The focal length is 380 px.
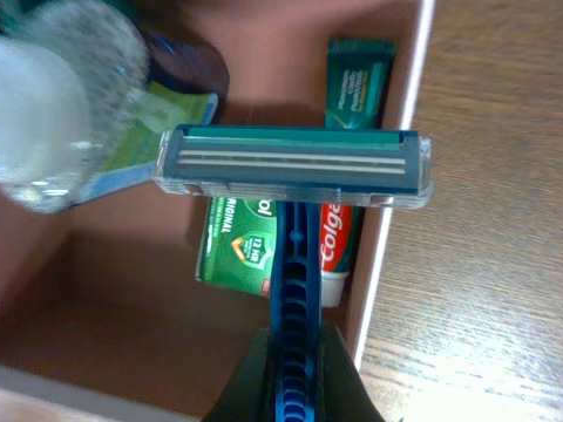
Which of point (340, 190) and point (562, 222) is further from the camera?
point (562, 222)

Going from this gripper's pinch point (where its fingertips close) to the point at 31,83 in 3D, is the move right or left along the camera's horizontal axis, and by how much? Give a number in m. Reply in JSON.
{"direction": "left", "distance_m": 0.071}

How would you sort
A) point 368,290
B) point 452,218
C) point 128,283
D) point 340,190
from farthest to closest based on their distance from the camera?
point 128,283 > point 452,218 > point 368,290 > point 340,190

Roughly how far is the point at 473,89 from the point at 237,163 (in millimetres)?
178

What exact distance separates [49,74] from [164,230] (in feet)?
0.480

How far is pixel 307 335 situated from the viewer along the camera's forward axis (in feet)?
0.260

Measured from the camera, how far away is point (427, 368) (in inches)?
9.40

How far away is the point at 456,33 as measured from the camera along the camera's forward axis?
19.3 cm

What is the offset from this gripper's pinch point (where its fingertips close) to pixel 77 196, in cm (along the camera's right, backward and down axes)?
(-7.7, -4.8, -4.0)

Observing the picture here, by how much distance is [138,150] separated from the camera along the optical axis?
0.515 ft

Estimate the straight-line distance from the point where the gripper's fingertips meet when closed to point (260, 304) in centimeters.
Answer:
15.4

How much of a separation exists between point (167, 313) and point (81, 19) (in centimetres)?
19.1

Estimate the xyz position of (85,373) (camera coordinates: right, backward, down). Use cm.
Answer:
(-10.2, -19.7, 8.5)

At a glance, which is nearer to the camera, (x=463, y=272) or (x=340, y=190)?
(x=340, y=190)

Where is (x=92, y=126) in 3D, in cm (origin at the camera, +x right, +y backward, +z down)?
(-6.3, -12.5, -2.8)

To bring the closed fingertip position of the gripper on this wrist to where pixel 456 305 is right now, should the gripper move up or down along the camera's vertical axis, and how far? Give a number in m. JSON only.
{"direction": "down", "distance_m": 0.022}

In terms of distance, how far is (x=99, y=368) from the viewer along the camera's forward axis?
7.99 inches

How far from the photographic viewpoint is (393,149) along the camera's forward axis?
6.6 centimetres

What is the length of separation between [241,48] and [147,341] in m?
0.182

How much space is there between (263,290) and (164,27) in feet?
0.525

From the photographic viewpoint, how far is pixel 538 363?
22.5 centimetres

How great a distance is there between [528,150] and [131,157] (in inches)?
7.76

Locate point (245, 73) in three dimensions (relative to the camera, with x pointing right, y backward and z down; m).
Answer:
(-0.020, -0.215, -0.078)

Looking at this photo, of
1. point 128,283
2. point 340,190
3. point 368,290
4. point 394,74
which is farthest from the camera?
point 128,283

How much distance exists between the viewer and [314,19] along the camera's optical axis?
0.661ft

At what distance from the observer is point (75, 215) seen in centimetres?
25.6
